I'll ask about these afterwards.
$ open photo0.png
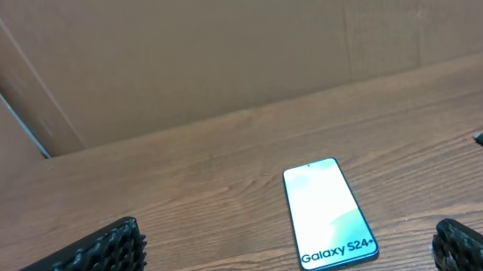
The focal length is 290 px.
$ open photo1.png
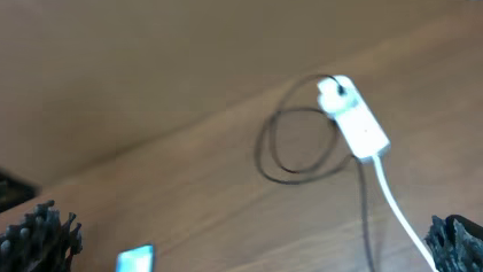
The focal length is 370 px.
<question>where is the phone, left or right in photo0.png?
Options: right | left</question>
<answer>right</answer>
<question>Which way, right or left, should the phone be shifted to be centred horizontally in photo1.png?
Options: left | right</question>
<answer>right</answer>
